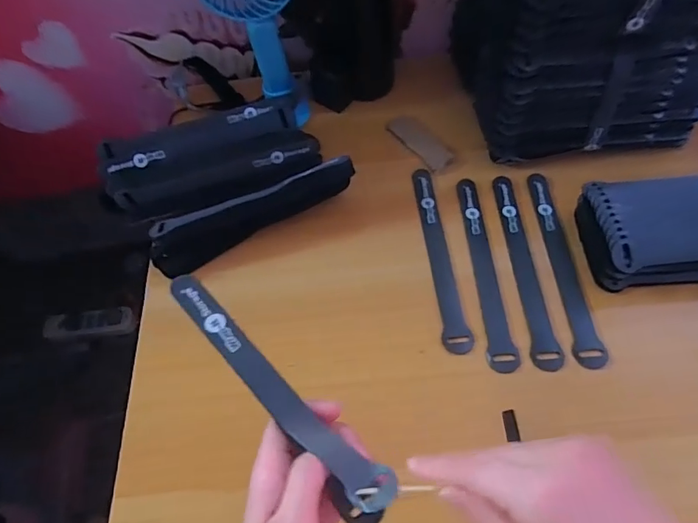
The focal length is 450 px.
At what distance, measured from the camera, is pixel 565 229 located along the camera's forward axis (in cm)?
44.5

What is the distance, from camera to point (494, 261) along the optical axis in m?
0.435

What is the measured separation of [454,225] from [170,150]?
12.23 inches

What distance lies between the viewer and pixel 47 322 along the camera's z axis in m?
1.007

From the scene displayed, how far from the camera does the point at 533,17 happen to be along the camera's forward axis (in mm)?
382

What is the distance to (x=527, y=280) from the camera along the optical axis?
422mm

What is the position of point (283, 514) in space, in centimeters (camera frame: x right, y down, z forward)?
(-3.4, 13.4, 24.2)

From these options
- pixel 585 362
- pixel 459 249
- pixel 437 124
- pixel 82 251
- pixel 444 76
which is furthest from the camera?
pixel 82 251

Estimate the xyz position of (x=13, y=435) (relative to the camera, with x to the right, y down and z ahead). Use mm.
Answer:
(-621, 322, 857)

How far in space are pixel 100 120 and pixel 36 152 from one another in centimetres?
46.6

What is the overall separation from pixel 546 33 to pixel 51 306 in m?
1.082

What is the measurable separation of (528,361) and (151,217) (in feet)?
1.257

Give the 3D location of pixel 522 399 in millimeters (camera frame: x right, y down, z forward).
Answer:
(142, 113, 368)

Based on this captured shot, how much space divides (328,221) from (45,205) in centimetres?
84.4

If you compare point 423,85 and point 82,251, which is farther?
point 82,251

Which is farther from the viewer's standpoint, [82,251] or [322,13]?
[82,251]

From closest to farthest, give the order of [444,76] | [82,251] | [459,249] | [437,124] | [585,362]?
[585,362] → [459,249] → [437,124] → [444,76] → [82,251]

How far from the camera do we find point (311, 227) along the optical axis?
1.611ft

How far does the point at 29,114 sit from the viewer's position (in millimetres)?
680

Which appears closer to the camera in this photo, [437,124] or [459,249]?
[459,249]

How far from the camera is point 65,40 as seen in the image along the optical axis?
22.72 inches

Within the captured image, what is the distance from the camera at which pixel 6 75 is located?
627mm

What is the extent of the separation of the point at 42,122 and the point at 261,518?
2.330 feet
